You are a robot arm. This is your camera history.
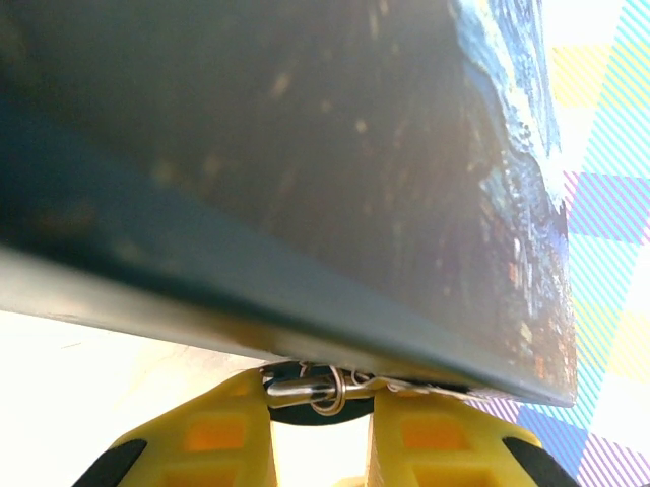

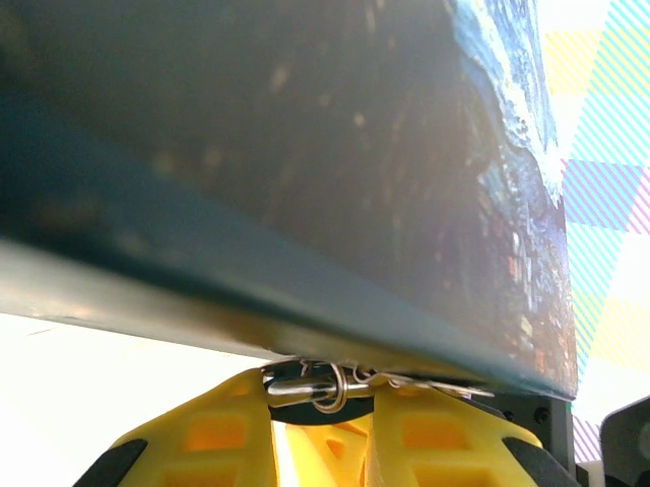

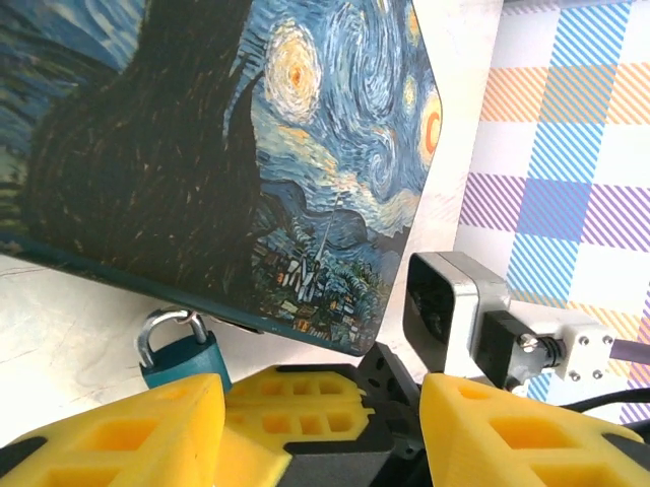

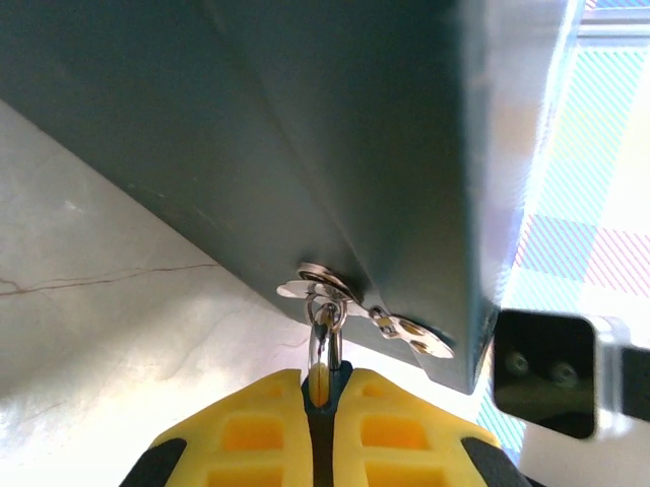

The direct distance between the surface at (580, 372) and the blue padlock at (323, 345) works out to 10.6 centimeters.
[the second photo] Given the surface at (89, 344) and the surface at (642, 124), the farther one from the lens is the surface at (642, 124).
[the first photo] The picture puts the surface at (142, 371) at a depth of 14.1 centimeters.
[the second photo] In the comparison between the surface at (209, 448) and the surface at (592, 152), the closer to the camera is the surface at (209, 448).
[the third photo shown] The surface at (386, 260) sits 16.8 centimeters from the camera.
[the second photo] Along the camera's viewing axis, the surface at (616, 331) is 52.8 centimeters out.
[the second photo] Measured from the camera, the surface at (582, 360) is 54.9 centimeters away.
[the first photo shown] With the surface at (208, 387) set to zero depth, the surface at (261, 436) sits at -10.5 centimeters.
